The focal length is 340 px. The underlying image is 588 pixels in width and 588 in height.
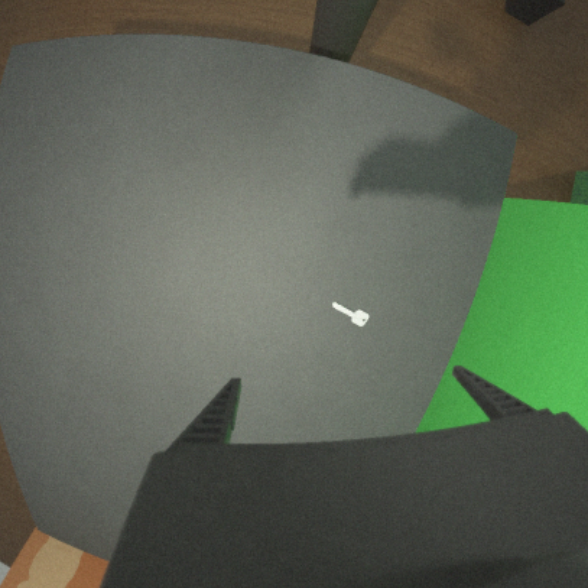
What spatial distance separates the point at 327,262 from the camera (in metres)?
0.423

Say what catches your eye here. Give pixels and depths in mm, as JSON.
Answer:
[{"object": "key", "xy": [356, 315], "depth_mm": 440}]

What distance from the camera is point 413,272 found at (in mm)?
428

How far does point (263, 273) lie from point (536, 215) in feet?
2.464

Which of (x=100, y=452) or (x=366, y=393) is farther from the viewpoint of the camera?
(x=100, y=452)

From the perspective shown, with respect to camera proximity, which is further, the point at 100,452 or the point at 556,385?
the point at 556,385

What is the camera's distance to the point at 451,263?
1.395 feet

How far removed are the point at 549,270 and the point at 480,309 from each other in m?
0.289

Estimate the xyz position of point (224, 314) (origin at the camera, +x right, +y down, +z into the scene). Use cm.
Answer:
(-9.1, 2.6, 44.0)

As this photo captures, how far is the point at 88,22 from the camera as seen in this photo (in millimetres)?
920

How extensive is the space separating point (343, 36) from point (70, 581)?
135.2 cm

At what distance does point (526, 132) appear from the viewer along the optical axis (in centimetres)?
108.0

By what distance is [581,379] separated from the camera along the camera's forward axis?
0.485 meters

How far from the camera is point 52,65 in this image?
0.332 meters

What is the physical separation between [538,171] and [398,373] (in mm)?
1273

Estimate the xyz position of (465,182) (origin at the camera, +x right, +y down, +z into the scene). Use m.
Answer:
(0.227, -0.147, 0.396)

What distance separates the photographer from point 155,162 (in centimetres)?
38.4
